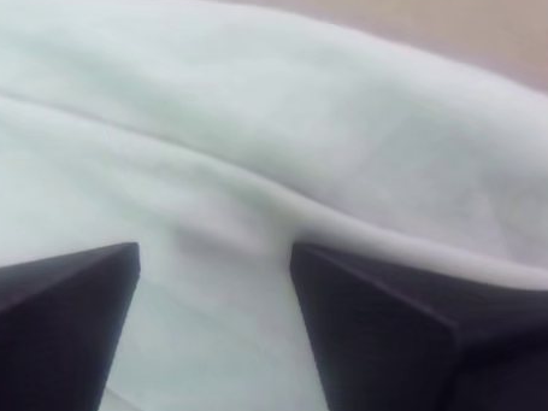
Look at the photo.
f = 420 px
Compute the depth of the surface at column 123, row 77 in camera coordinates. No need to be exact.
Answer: Somewhere near 0.12 m.
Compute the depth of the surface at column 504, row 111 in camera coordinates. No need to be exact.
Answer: Somewhere near 0.09 m.
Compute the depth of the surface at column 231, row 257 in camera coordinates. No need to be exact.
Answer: Somewhere near 0.13 m.
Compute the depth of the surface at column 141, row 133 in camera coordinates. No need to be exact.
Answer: Somewhere near 0.12 m.
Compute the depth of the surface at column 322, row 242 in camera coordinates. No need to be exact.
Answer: Somewhere near 0.10 m.
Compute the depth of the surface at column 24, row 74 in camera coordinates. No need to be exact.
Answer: Somewhere near 0.13 m.
